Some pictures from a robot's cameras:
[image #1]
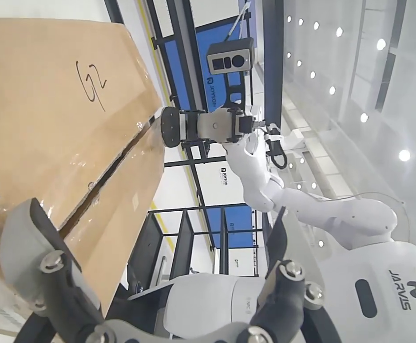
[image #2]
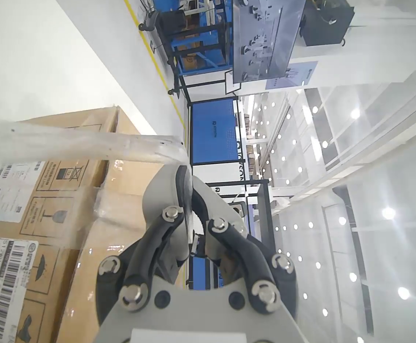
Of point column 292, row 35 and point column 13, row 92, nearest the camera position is point column 13, row 92.
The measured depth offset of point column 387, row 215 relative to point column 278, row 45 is 4.3ft.
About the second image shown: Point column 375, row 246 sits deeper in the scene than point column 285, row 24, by 5.3ft.
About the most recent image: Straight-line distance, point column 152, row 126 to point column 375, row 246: 17.0ft.
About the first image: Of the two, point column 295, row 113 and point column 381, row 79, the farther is point column 295, row 113.
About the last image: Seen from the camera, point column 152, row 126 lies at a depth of 7.0ft.
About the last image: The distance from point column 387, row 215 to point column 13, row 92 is 18.1ft.
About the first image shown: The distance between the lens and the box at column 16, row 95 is 0.4ft.
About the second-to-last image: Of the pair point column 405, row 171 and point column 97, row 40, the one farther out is point column 405, row 171.
